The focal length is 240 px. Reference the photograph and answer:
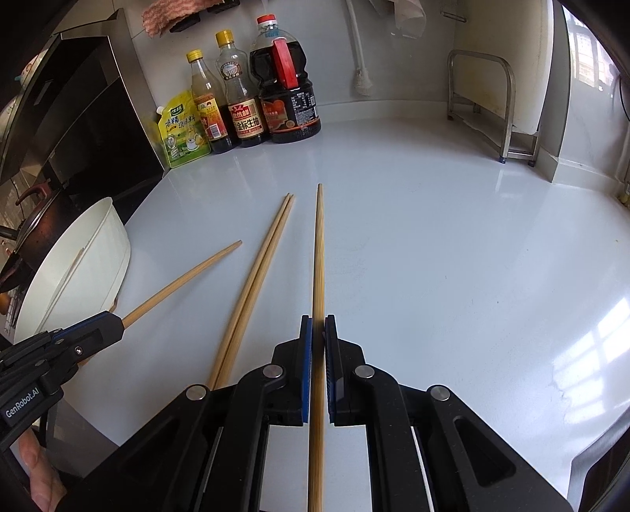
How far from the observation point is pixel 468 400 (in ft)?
0.359

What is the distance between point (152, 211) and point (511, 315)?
1.672 feet

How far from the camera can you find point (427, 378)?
12.6cm

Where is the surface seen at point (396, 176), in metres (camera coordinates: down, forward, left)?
(-0.112, 0.267, -0.097)

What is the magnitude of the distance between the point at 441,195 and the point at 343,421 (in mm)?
246

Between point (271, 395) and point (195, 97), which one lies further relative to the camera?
point (195, 97)

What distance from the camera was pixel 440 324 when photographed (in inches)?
5.77

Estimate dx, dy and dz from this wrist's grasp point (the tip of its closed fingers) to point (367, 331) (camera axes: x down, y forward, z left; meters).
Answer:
(0.005, 0.026, -0.033)

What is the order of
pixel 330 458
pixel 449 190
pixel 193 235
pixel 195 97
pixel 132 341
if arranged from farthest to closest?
pixel 195 97 → pixel 193 235 → pixel 449 190 → pixel 132 341 → pixel 330 458

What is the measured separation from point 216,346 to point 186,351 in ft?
0.098

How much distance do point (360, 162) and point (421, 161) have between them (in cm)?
8.5

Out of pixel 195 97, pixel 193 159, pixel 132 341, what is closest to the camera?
pixel 132 341

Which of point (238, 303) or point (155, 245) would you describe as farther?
point (155, 245)

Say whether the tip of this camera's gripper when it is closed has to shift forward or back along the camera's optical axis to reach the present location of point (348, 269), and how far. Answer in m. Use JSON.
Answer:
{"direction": "forward", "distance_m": 0.062}

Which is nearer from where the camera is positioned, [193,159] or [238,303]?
[238,303]

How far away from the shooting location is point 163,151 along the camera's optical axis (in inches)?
17.86

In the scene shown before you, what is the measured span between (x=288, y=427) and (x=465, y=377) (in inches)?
4.48

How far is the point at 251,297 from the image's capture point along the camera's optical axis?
185 millimetres

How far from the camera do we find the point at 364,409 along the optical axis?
0.217 feet

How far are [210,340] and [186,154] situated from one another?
0.492m

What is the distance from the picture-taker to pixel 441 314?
15.1cm

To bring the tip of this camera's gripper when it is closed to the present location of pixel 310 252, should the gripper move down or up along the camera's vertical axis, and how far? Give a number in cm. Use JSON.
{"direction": "up", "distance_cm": 5.1}

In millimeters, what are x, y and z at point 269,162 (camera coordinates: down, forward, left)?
(-169, 355, 75)

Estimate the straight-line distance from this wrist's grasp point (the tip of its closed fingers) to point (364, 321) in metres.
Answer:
0.044

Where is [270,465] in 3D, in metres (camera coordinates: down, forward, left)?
(0.117, 0.107, 0.027)

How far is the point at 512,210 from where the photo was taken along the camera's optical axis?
200 mm

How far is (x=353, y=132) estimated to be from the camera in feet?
1.267
